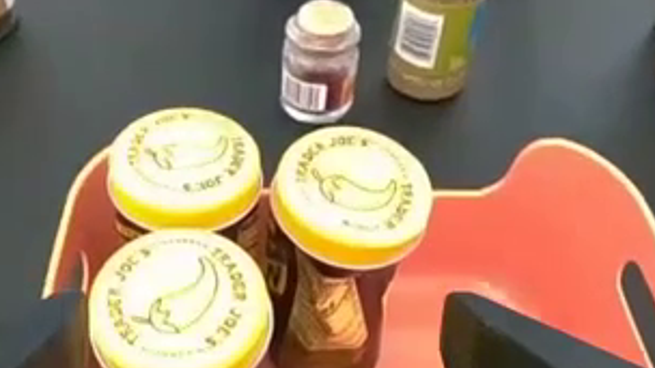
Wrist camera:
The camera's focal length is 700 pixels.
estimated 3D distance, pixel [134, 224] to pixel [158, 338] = 2.2 inches.
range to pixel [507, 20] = 19.1 inches.
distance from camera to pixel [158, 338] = 6.8 inches.
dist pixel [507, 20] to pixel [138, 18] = 9.5 inches.
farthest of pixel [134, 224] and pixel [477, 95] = Pixel [477, 95].
